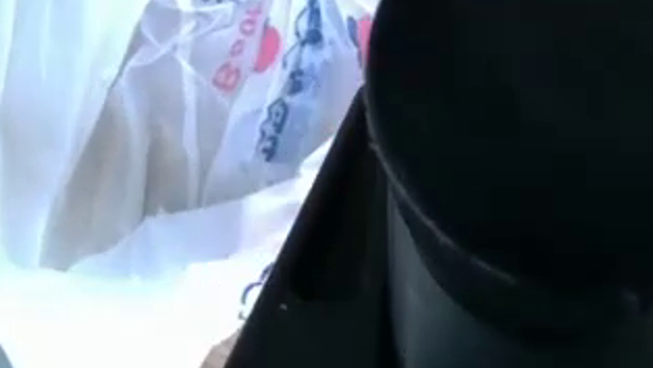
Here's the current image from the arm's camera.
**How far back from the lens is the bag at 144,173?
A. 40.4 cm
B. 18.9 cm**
A

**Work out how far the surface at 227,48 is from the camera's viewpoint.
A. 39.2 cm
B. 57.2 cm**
A

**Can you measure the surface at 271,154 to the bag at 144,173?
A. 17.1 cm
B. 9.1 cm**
B

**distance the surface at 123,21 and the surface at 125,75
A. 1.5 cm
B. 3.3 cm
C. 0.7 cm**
B

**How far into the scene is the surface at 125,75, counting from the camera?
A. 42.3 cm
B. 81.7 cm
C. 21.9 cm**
A

